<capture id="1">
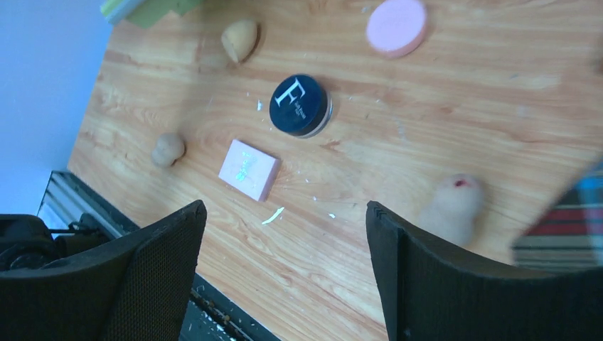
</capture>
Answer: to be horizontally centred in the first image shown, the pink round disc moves left.
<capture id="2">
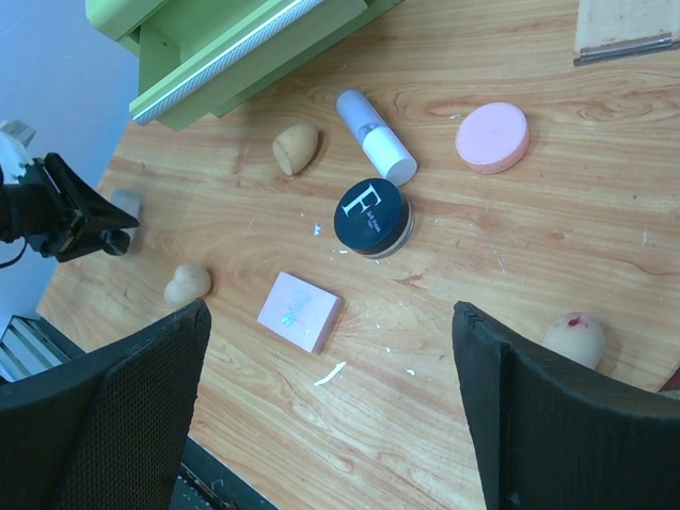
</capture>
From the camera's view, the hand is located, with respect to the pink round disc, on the left.
